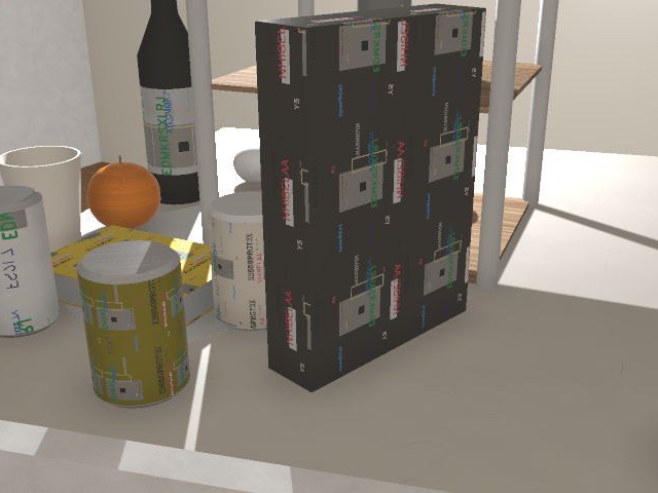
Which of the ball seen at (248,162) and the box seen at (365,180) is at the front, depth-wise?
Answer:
the box
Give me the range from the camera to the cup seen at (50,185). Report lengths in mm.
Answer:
823 millimeters
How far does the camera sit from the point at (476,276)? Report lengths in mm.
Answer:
800 millimeters
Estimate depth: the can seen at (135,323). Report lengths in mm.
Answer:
568 millimeters
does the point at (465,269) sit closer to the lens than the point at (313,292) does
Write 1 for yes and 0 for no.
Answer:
0
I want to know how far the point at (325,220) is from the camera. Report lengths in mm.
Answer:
571 millimeters
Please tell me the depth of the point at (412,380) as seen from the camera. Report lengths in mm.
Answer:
630 millimeters
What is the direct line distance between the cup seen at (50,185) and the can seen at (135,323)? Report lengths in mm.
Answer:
318 millimeters
